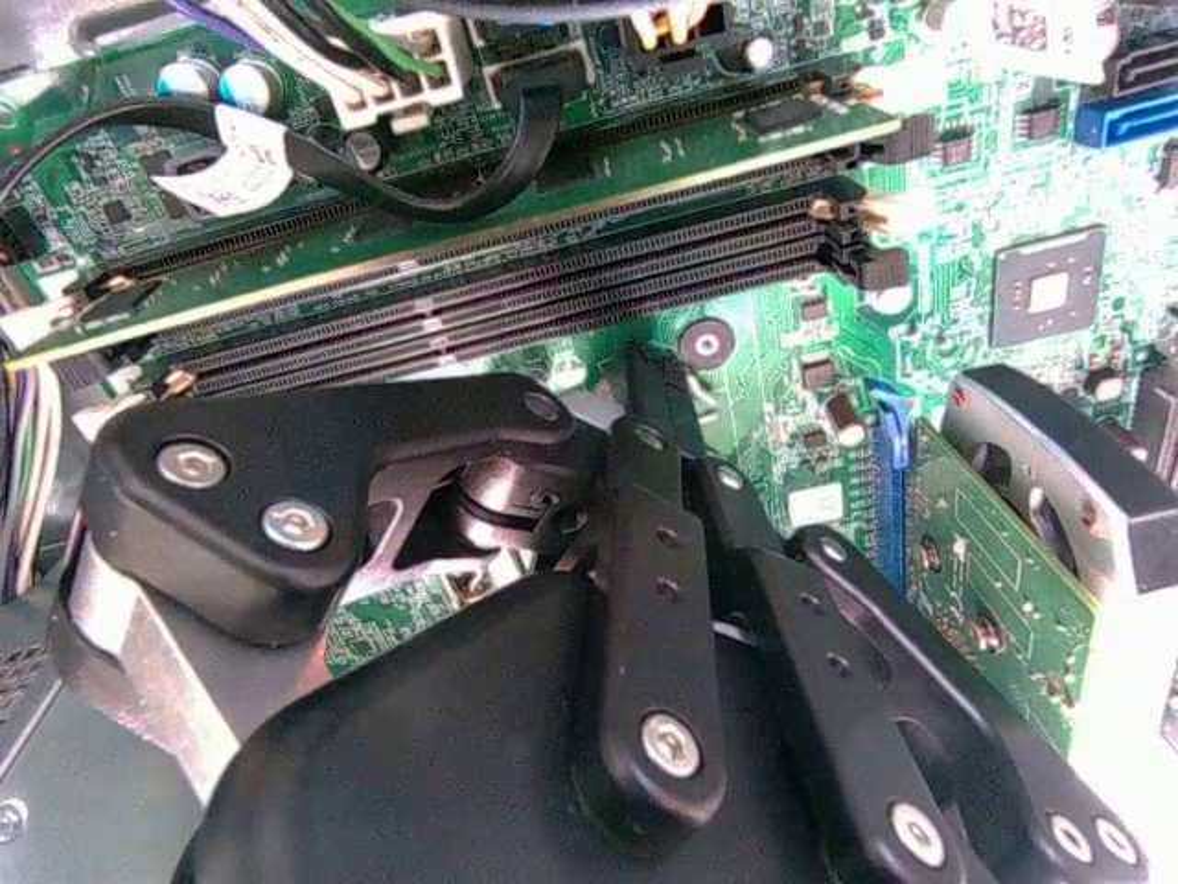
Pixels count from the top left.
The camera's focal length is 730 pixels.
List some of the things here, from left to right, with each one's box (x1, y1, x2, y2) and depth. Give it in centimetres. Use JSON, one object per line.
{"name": "green computer motherboard", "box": [0, 0, 1178, 652], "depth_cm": 13.6}
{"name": "black cable", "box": [0, 85, 563, 223], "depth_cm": 10.0}
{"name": "silver screw", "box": [156, 442, 228, 490], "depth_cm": 7.1}
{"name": "silver screw", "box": [261, 499, 329, 552], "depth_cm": 7.2}
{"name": "black cable", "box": [261, 0, 368, 70], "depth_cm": 8.7}
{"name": "black cable", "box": [304, 0, 416, 85], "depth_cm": 9.3}
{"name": "white power connector", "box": [331, 11, 473, 134], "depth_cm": 10.2}
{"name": "silver screw", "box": [525, 392, 561, 422], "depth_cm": 11.5}
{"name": "silver screw", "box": [635, 424, 666, 451], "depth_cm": 12.4}
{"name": "silver screw", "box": [641, 713, 701, 779], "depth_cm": 6.4}
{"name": "blue expansion slot", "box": [867, 379, 911, 595], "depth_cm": 15.4}
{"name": "silver screw", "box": [889, 801, 946, 867], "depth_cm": 6.6}
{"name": "silver screw", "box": [1049, 814, 1093, 864], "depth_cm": 8.0}
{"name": "blue expansion slot", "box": [1073, 88, 1178, 149], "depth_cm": 12.7}
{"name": "silver screw", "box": [1095, 816, 1139, 866], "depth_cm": 8.3}

